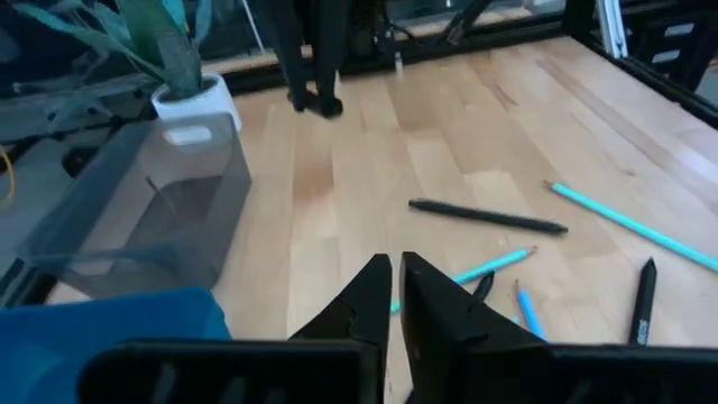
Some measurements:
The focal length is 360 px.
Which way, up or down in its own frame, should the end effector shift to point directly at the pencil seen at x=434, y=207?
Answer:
For pointing at the pencil seen at x=434, y=207, the required vertical shift in the gripper frame is down.
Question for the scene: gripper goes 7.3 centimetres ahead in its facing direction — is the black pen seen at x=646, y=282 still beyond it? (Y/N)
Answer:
Y.
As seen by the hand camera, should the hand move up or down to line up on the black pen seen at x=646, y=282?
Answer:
Head down to aim at the black pen seen at x=646, y=282.
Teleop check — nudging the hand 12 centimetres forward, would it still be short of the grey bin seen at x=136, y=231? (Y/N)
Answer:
Y.
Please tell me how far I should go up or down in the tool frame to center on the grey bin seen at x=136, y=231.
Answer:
For the arm to point straight at the grey bin seen at x=136, y=231, its up/down shift in gripper coordinates is 10.6 centimetres down.
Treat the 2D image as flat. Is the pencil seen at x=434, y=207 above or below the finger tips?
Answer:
In the 2D image, the pencil seen at x=434, y=207 is above the finger tips.
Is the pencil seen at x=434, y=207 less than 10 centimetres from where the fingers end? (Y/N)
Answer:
N.
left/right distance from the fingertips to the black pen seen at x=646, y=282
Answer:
It's 20.3 centimetres right.
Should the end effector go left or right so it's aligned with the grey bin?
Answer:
Left, I think.
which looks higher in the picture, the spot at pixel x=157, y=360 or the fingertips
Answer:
In the picture, the fingertips appear higher than the spot at pixel x=157, y=360.
